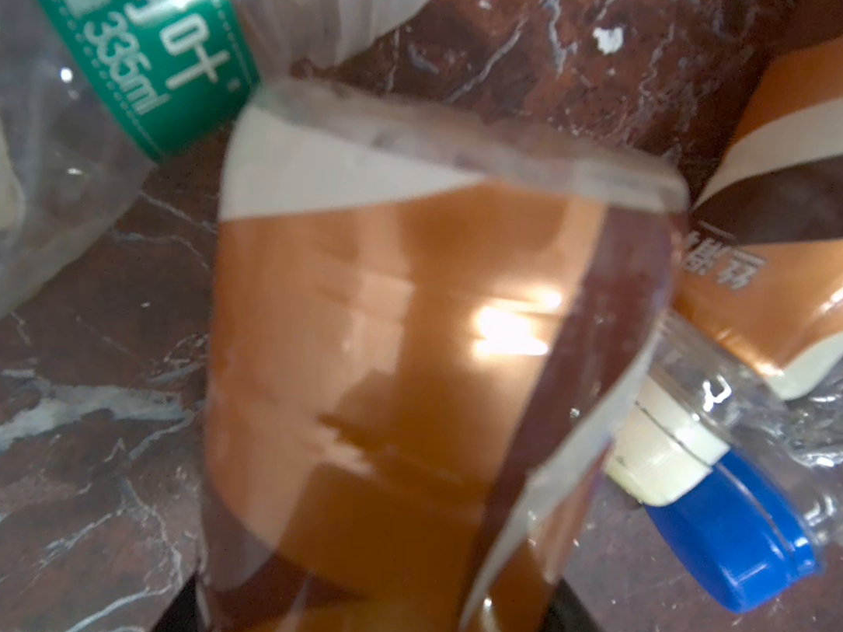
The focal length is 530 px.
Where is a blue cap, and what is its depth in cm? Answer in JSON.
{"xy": [732, 532], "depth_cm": 10.3}
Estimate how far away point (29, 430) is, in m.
0.110
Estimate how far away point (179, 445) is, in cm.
11.5
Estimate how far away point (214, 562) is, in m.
0.063
